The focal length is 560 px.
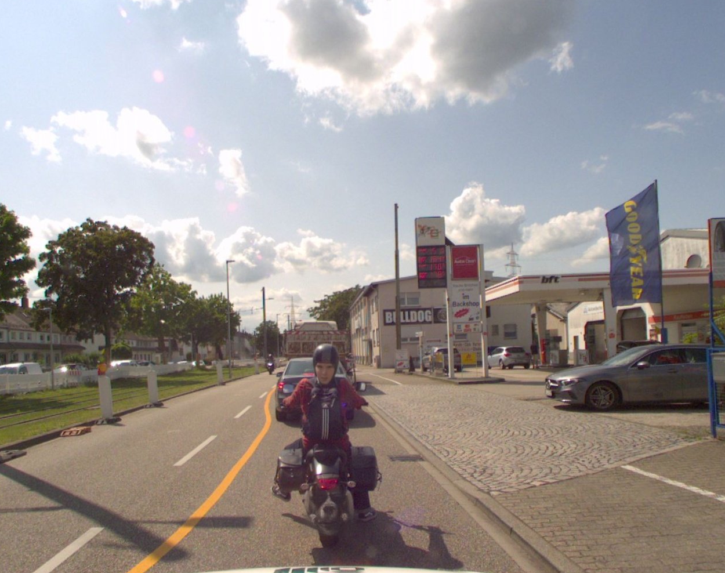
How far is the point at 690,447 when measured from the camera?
25.4 ft

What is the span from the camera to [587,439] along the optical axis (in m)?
8.70

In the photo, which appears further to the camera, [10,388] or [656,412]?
[10,388]

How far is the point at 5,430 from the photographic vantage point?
41.1 ft

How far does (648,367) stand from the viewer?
12485 millimetres

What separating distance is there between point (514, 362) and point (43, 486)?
32389 mm

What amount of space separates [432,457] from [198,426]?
617 cm

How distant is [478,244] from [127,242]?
25.8 metres

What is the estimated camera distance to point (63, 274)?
130ft

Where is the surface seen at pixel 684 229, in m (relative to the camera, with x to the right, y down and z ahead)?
(19.01, -3.17, 36.35)

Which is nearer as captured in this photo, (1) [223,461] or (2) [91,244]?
(1) [223,461]

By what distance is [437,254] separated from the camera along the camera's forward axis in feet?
86.5

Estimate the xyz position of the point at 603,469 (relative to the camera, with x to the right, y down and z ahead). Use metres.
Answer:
(2.81, 2.16, 6.75)

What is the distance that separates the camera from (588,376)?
12612mm

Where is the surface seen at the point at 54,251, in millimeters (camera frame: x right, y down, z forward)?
(-22573, -2506, 39551)

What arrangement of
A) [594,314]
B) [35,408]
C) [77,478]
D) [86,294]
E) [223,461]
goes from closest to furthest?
[77,478]
[223,461]
[35,408]
[86,294]
[594,314]

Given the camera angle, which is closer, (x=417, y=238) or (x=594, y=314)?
(x=417, y=238)

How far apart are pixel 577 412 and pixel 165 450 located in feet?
27.6

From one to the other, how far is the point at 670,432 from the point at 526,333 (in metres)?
53.5

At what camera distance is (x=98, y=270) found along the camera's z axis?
3740 centimetres

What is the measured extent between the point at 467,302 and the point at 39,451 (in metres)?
19.9

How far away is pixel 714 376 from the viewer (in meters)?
8.55

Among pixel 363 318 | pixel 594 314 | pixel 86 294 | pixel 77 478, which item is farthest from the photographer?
pixel 363 318
